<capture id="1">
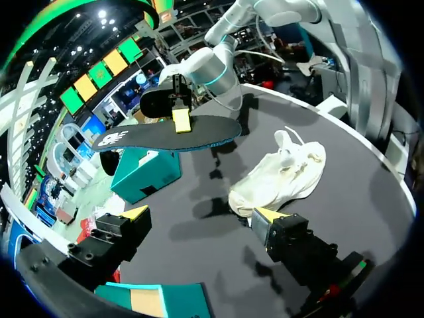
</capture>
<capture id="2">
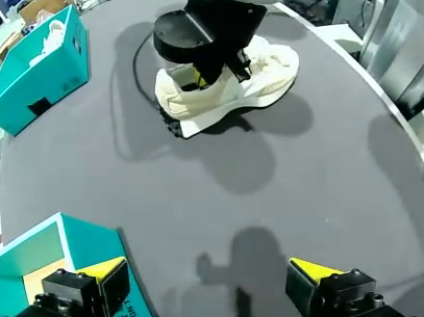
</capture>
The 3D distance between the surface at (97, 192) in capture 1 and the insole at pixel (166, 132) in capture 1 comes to 4318 mm.
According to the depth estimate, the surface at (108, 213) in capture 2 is 337 mm from the camera.
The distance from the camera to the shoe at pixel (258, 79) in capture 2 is 350 mm.
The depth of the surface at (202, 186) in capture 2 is 343 mm.
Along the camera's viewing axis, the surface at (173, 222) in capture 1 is 410 mm out.
